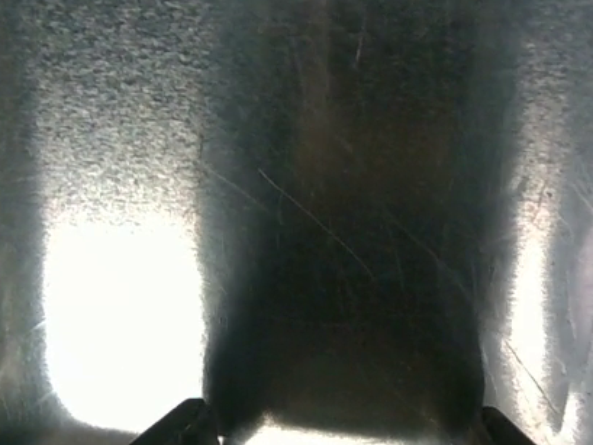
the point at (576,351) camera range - 3.7in.
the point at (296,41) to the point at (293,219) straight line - 1.1in.
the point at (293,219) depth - 3.6in.
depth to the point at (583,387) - 3.7in.
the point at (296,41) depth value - 3.3in.
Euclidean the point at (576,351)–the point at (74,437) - 3.6in.
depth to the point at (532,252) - 3.5in.
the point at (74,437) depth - 4.2in.
